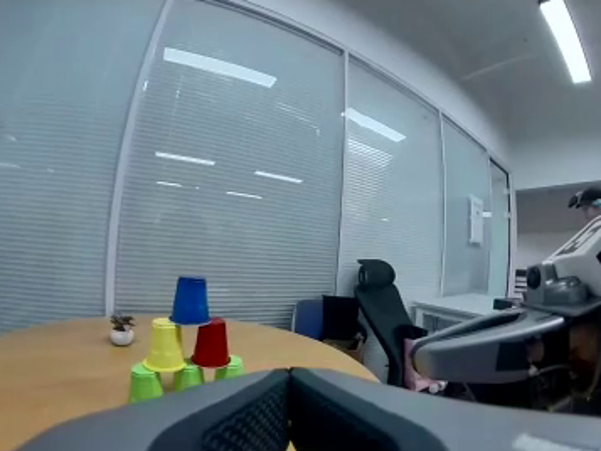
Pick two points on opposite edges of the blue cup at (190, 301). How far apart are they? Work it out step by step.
Actual size ≈ 8.2 cm
Edge pixels: (190, 276), (190, 325)
Size in pixels = 325 − 276 = 49 px
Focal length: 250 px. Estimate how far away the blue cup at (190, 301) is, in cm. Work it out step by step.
Depth = focal length × actual size / size in pixels = 250 × 8.2 / 49 = 41.8 cm
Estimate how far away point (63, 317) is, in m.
0.768
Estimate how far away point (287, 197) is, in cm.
123.8
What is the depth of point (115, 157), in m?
0.867
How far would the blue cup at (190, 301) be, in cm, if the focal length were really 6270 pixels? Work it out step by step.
Depth = focal length × actual size / size in pixels = 6270 × 8.2 / 49 = 1049.3 cm
